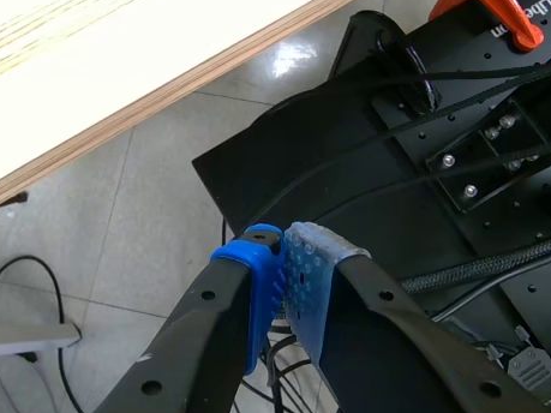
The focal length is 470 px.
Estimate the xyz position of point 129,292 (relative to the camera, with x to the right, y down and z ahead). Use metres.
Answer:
(-0.291, 0.170, 0.912)

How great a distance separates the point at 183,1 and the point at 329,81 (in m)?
0.268

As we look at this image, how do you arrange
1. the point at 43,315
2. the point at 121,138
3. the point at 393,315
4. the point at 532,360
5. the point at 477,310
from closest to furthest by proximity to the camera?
the point at 393,315 < the point at 532,360 < the point at 477,310 < the point at 43,315 < the point at 121,138

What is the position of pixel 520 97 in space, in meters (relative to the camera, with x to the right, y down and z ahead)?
(0.184, -0.082, 0.369)

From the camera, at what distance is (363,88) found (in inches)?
17.05

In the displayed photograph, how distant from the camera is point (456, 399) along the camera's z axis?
0.208 ft

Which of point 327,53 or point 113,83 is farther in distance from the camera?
point 327,53

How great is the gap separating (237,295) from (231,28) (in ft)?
0.414

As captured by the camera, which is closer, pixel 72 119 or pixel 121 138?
pixel 72 119

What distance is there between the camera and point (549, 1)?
1.469 feet

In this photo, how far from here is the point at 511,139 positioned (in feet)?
1.256

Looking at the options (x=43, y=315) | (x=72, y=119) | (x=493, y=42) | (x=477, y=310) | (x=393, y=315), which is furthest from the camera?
(x=43, y=315)

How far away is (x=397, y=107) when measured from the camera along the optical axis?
426mm

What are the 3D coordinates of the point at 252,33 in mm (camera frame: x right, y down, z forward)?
(-9, -67, 183)

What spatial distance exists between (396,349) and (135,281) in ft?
2.949

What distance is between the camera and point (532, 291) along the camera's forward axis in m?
0.396

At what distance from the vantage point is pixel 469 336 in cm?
38.2

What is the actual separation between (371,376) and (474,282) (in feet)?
1.025

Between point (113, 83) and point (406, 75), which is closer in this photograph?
point (113, 83)

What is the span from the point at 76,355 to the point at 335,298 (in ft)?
3.025

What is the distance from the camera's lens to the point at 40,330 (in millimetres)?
766

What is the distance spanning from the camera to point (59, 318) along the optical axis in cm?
89.6
